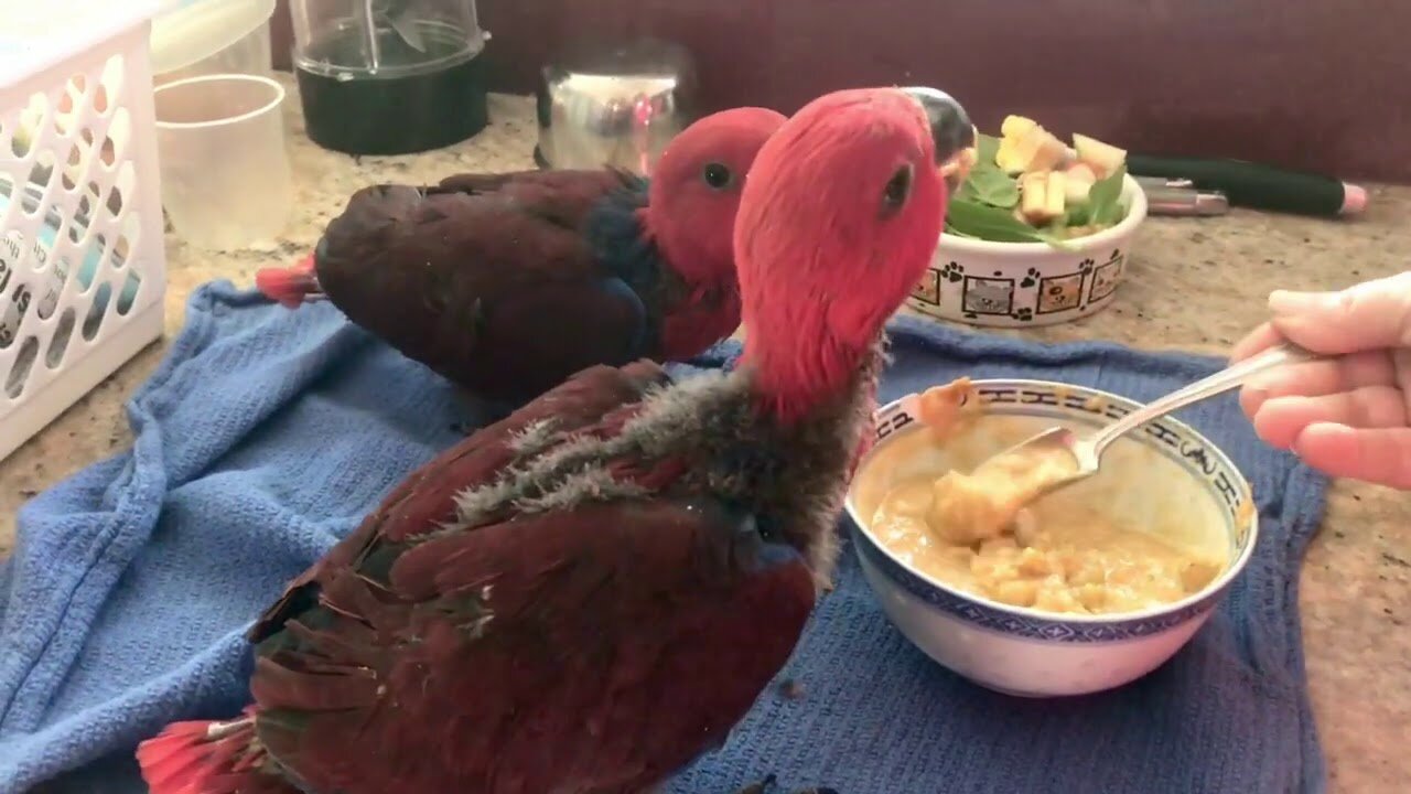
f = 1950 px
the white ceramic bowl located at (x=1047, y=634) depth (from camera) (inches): 21.8
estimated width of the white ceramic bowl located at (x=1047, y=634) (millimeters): 115
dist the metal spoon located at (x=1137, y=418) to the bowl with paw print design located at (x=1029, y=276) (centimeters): 13.0
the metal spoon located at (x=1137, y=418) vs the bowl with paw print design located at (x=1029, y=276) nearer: metal spoon
